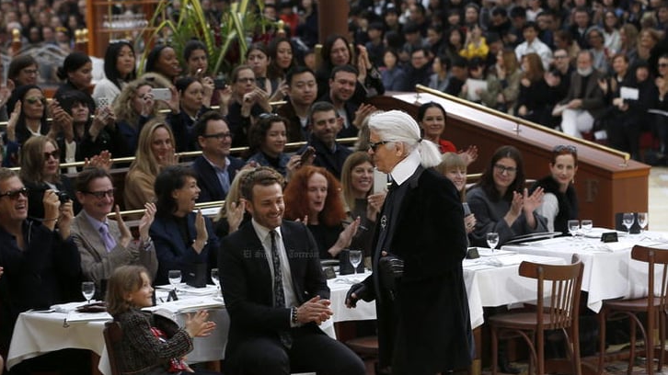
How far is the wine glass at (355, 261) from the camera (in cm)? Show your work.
Opposite edges: (355, 250), (355, 273)
Actual size ≈ 11.9 cm
Size in pixels = 273 − 250 = 23 px
Focal length ≈ 2950 px
Depth = focal length × actual size / size in pixels = 2950 × 11.9 / 23 = 1526.3 cm
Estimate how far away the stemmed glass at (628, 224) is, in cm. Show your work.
Opposite edges: (628, 212), (627, 233)
Actual size ≈ 12.2 cm
Size in pixels = √((628 − 627)² + (233 − 212)²) = 21 px
Depth = focal length × actual size / size in pixels = 2950 × 12.2 / 21 = 1713.8 cm
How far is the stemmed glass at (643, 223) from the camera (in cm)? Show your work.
Opposite edges: (641, 212), (642, 234)
Actual size ≈ 13.2 cm
Size in pixels = √((642 − 641)² + (234 − 212)²) = 22 px
Depth = focal length × actual size / size in pixels = 2950 × 13.2 / 22 = 1770.0 cm
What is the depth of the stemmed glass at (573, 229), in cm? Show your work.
Opposite edges: (574, 219), (574, 237)
Actual size ≈ 10.7 cm
Size in pixels = 237 − 219 = 18 px
Depth = focal length × actual size / size in pixels = 2950 × 10.7 / 18 = 1753.6 cm
